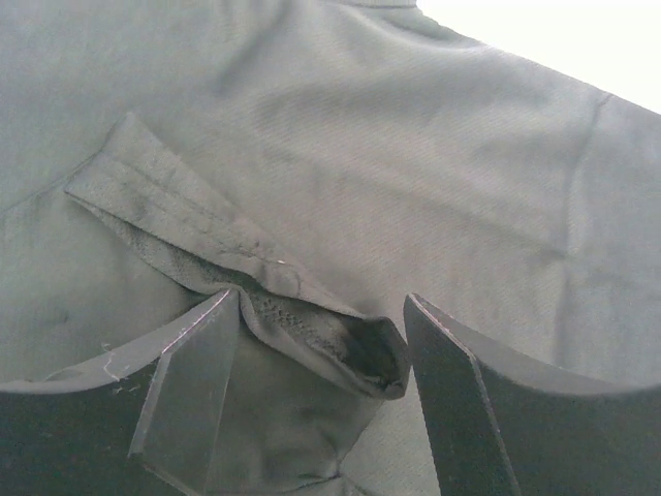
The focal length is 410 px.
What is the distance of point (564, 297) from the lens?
201 mm

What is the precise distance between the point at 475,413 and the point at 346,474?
0.323ft

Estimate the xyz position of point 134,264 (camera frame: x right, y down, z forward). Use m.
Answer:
(-0.068, 0.004, 0.145)

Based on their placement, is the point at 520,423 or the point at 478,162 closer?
the point at 520,423

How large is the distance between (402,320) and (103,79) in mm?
153

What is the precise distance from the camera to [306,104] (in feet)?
0.573

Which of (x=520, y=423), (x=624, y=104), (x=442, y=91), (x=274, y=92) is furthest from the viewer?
(x=624, y=104)

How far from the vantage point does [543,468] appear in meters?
0.059

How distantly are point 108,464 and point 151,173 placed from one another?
11.2cm

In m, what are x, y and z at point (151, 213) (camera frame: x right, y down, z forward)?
(-0.062, -0.014, 0.147)

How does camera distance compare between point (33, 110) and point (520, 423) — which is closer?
point (520, 423)

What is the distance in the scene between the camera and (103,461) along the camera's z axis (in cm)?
6.3

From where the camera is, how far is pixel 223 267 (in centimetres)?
15.0

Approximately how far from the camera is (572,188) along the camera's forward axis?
0.695 ft

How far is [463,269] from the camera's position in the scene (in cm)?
18.6

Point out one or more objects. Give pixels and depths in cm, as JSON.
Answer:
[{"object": "black t-shirt", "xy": [413, 176], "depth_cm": 18.5}]

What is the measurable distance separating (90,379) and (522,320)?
183mm

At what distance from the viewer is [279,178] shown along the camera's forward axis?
167 millimetres
